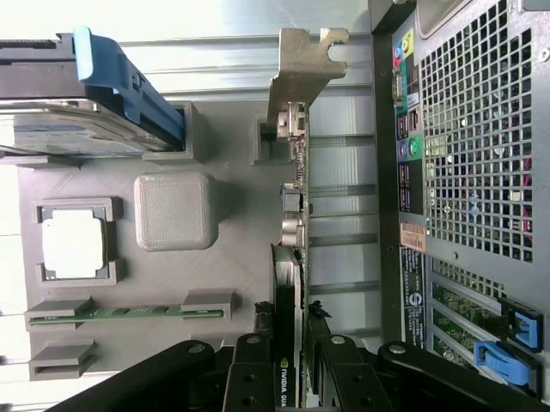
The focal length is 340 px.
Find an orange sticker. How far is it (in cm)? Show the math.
Location: (413, 233)
Endpoints: (412, 224), (412, 248)
Apparent size = 248 - 224 = 24 px
Physical size ≈ 1.7 cm
Distance from the camera = focal length * physical size / apparent size = 340 * 1.7 / 24 = 24.1 cm
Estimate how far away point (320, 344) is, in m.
0.105
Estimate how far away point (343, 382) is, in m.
0.081
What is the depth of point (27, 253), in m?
0.256
